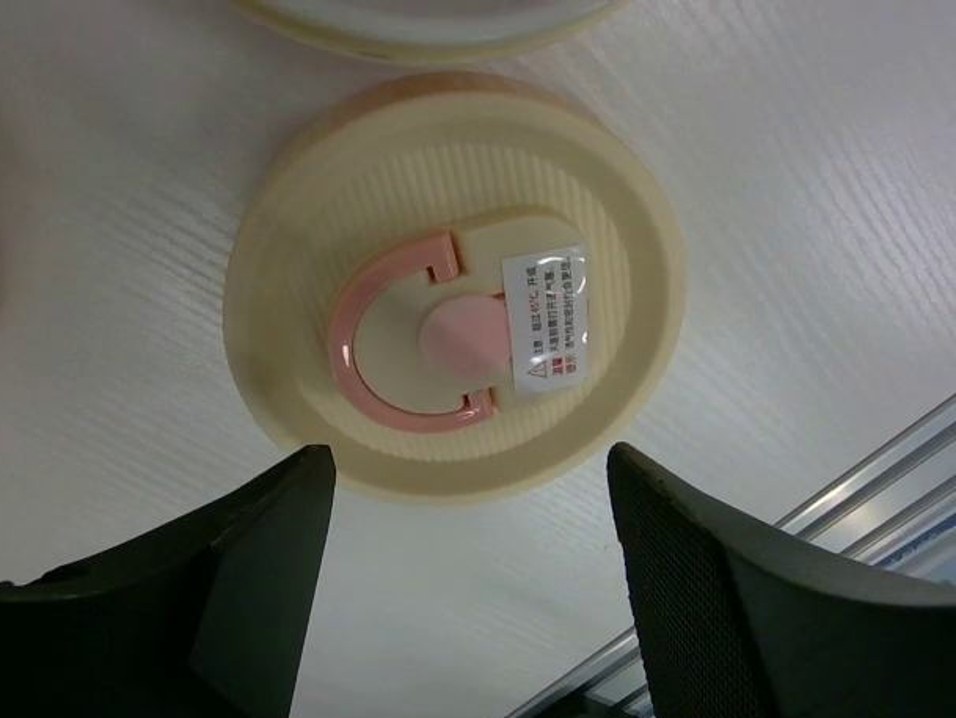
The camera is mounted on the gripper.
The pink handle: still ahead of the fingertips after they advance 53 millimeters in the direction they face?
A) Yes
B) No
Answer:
B) No
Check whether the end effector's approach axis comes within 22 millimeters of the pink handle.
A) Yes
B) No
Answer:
B) No
